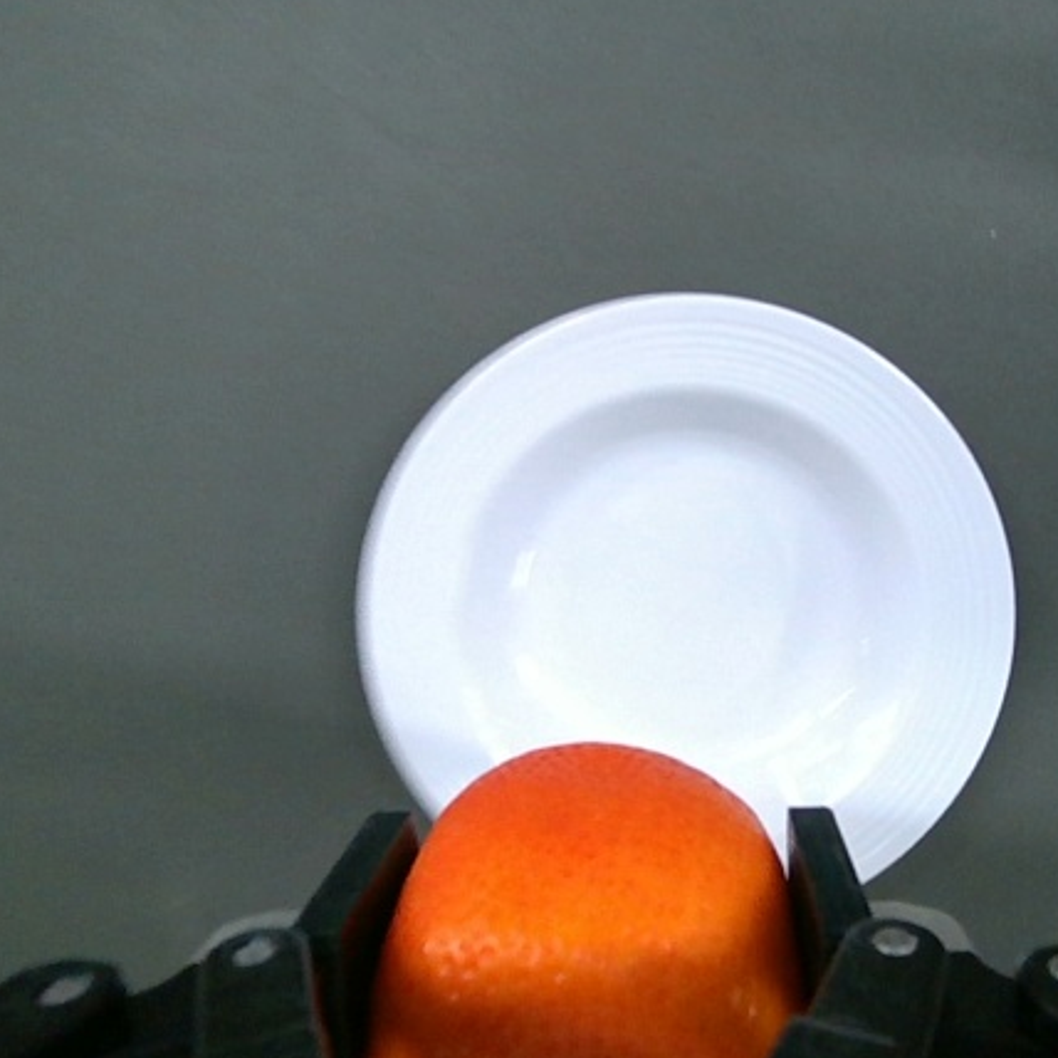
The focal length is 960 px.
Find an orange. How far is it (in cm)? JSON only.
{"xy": [587, 930], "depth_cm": 12.2}
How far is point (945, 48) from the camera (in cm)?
34.0
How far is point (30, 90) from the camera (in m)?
0.348
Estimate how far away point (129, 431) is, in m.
0.362
